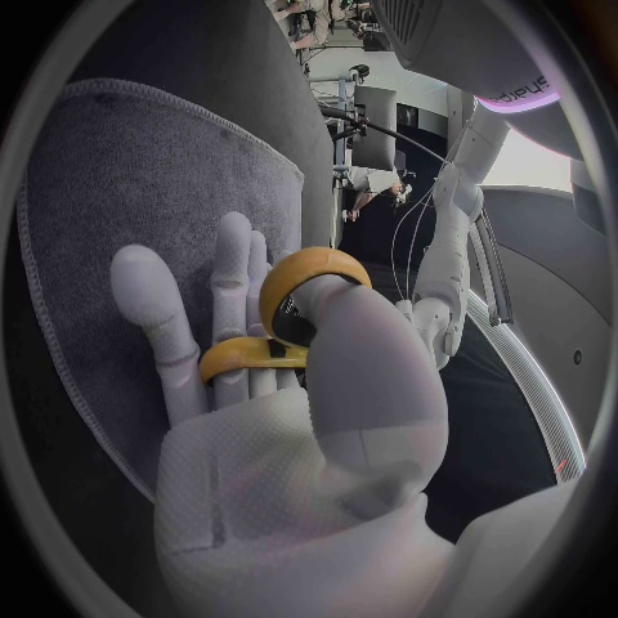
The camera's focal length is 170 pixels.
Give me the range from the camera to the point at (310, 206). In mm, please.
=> 371 millimetres.
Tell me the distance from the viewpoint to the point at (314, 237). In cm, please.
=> 43.6 centimetres.
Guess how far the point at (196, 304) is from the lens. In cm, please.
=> 10.7 centimetres.
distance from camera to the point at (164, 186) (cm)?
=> 6.8 centimetres.
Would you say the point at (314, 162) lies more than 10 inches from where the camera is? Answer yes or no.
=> Yes.
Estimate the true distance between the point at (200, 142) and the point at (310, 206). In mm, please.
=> 316 millimetres.
